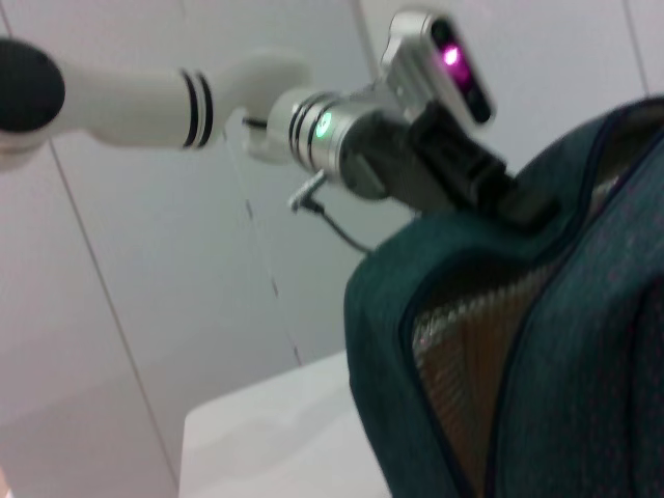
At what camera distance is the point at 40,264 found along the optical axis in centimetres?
136.1

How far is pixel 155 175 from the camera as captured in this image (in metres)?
1.37

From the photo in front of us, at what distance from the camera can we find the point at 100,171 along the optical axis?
135.6 centimetres

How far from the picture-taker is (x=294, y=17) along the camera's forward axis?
1.36 meters

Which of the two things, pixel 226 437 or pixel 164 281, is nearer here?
pixel 226 437

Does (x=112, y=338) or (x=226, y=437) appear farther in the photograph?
(x=112, y=338)

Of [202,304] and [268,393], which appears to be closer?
[268,393]

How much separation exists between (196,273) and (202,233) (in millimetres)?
88

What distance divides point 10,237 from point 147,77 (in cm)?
101.7

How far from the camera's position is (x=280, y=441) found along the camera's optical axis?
1.901 ft

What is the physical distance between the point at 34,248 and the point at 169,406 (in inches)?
17.71

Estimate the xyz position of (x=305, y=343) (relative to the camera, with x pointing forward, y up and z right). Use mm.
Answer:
(1420, -210, -76)

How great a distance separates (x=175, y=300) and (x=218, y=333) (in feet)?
0.39

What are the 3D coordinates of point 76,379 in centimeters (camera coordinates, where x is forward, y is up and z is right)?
(139.5, -28.2, -57.8)

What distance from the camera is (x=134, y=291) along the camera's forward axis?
1381 mm

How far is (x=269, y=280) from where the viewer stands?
4.582ft

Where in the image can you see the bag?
(591, 332)

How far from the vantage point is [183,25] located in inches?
53.36
